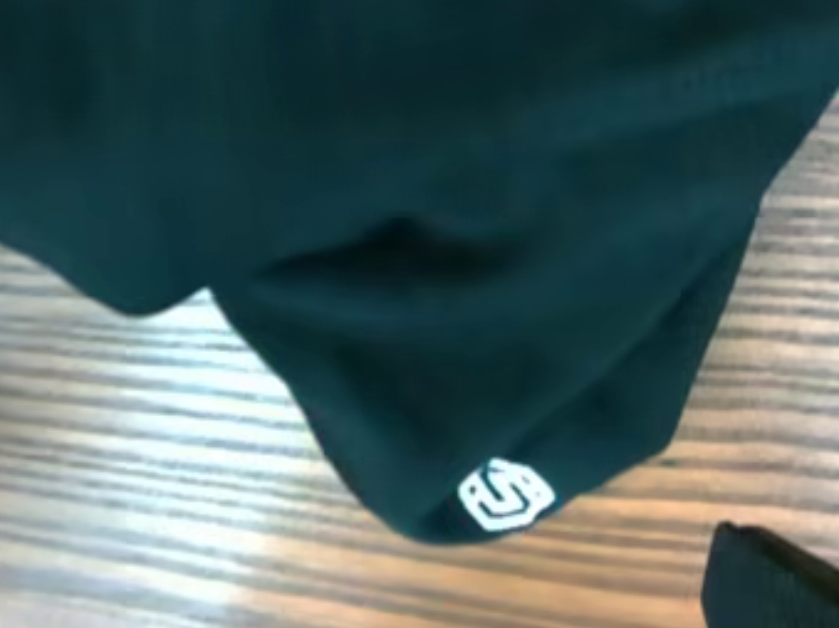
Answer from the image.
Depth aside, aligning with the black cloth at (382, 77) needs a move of 0.4 cm right and 4.4 cm up.
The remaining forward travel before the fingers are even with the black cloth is 6.3 cm.
